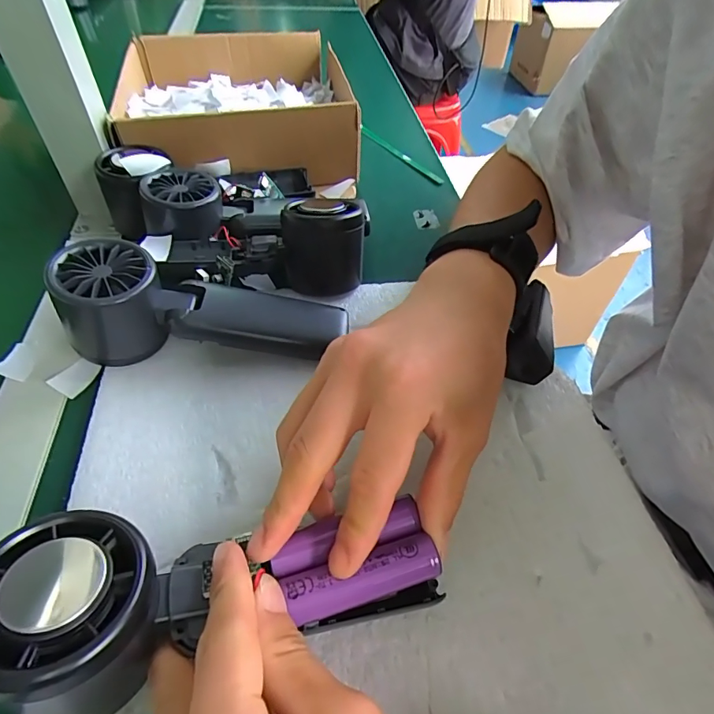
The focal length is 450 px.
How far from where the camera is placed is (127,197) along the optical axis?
342 mm

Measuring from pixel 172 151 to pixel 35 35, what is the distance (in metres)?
0.110

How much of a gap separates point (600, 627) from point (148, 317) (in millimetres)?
270

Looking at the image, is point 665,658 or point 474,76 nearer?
point 665,658

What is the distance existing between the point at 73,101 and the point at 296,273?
8.08 inches

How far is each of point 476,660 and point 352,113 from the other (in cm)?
38.9

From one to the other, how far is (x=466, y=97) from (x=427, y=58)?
229 mm

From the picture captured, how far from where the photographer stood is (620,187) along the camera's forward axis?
0.930ft

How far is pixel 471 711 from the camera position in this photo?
17.5 centimetres

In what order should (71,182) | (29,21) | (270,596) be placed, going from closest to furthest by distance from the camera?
(270,596) → (29,21) → (71,182)

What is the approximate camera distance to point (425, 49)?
1183 millimetres

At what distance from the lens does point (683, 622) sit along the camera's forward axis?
0.195m

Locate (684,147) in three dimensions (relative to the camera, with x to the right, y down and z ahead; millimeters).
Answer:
(159, -101, 219)

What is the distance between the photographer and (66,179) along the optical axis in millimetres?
364

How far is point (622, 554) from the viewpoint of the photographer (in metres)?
0.212

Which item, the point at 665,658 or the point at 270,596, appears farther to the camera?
the point at 665,658

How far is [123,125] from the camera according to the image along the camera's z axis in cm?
34.7

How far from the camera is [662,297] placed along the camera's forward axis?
26.7 cm

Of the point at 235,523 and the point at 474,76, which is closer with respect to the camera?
the point at 235,523

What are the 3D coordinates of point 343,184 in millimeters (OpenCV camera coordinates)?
(-13, -159, 418)

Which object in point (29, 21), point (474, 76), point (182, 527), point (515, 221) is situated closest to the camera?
point (182, 527)

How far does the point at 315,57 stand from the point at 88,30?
2.015ft

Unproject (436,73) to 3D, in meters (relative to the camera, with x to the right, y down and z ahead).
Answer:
(0.222, -0.796, 1.271)
